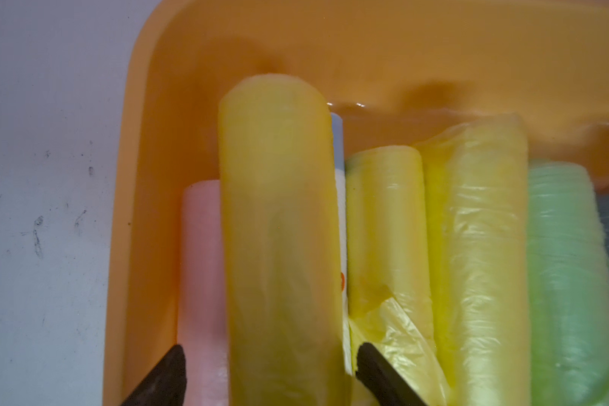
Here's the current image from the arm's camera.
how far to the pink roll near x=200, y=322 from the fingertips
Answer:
About 1.6 inches
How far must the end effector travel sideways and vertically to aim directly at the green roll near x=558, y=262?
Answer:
Right: 6.0 inches, up: 0.3 inches
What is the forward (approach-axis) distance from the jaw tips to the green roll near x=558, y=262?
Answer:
About 1.8 inches
